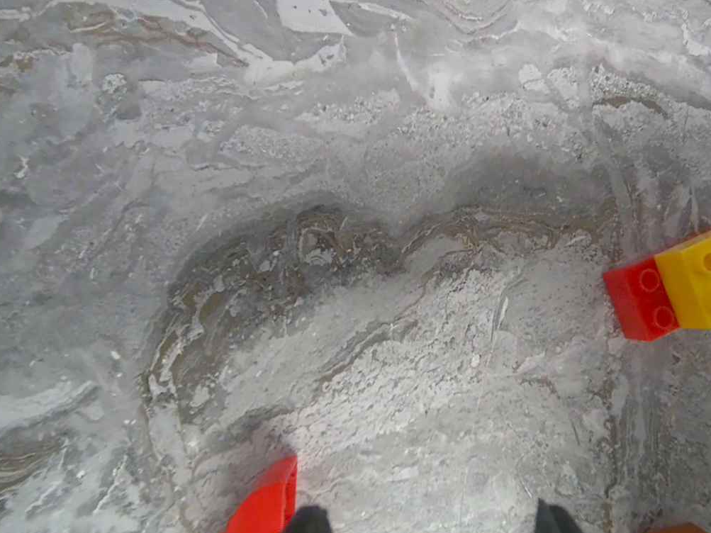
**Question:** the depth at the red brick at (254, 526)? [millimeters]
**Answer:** It's about 175 mm away.

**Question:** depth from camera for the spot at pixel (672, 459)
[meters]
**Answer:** Depth: 0.20 m.

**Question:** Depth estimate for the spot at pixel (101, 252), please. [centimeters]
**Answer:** The spot at pixel (101, 252) sits about 22 cm away.

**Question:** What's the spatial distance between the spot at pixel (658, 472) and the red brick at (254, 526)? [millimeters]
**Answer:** It's about 176 mm.

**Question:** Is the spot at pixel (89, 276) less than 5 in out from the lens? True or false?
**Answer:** False

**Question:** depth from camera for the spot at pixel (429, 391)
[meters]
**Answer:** About 0.21 m.

